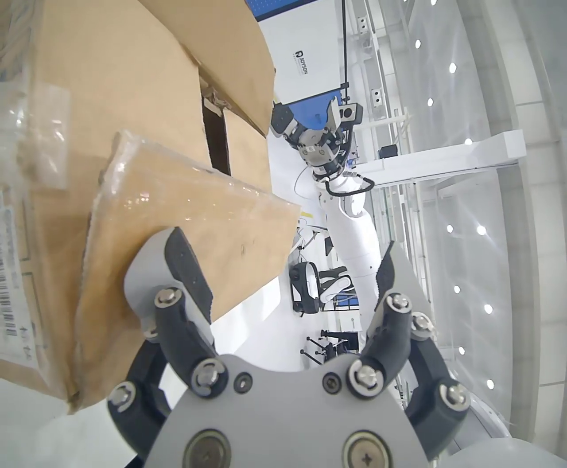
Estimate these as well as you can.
Checking: how far is the spot at column 342, row 81 from my camera right now?
A: 1.38 meters B: 2.70 meters C: 5.31 meters D: 0.70 meters
B
I want to know how far the spot at column 111, row 290 is from the camera.
A: 0.08 meters B: 0.12 meters
A
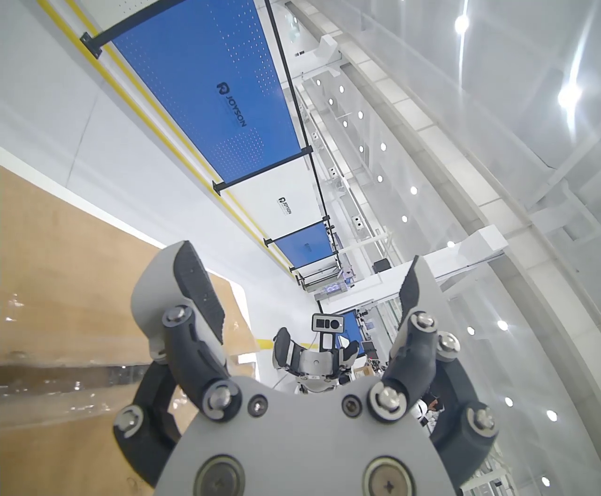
Checking: how far is the spot at column 443, row 262 from my camera right now?
A: 4.55 meters B: 2.67 meters
A
I want to know how far the spot at column 373, row 197 is from the camera.
A: 1.68 meters B: 0.82 meters C: 7.04 meters D: 3.43 meters
C
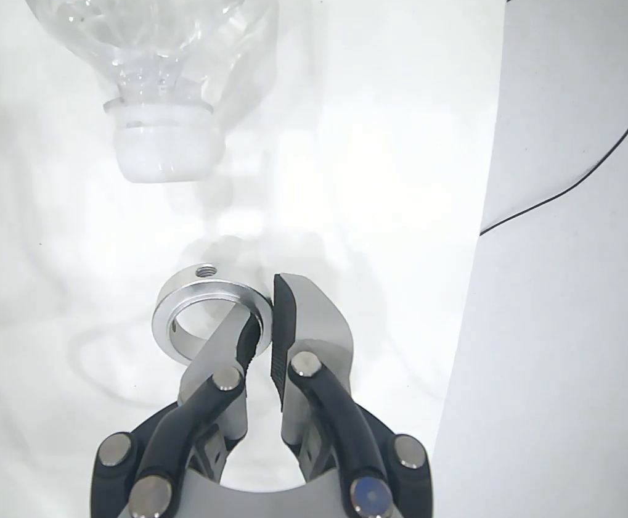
Checking: how far is the spot at column 26, row 118 from my camera right now?
A: 0.05 meters B: 0.11 meters
B
I want to know how far the spot at column 87, row 136 is from the camera.
A: 0.11 meters B: 0.33 meters C: 0.19 meters D: 0.56 meters
A
